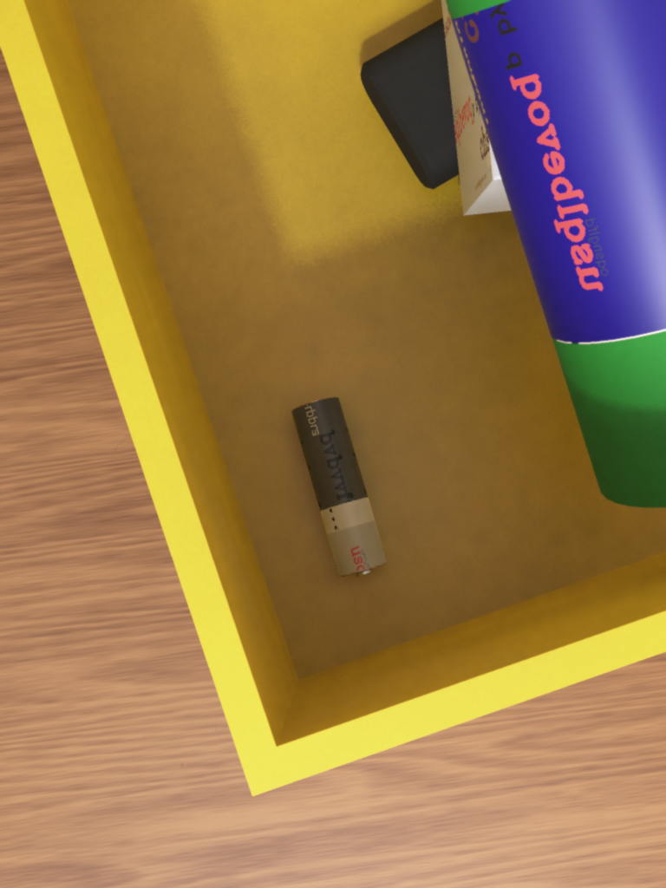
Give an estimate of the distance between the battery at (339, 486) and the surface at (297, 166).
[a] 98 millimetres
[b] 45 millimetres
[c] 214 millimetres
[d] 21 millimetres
a
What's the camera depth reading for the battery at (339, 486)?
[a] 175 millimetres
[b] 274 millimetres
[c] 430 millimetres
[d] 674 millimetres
c
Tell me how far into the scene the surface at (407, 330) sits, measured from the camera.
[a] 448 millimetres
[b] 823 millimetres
a
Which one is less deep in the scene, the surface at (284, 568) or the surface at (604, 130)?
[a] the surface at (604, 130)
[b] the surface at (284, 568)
a
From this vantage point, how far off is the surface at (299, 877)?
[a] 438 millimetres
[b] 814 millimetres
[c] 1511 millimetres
a
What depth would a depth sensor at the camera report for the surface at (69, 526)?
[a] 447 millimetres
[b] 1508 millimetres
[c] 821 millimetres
a
